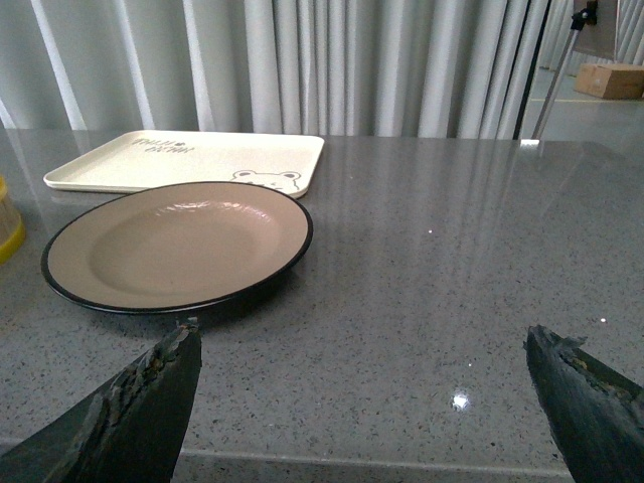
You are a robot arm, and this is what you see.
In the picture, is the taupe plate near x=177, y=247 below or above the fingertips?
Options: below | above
above

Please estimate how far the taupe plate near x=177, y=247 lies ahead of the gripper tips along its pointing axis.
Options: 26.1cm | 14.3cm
26.1cm

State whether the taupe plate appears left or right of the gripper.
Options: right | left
left

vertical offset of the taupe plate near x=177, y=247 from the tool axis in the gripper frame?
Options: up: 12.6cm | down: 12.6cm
down: 12.6cm

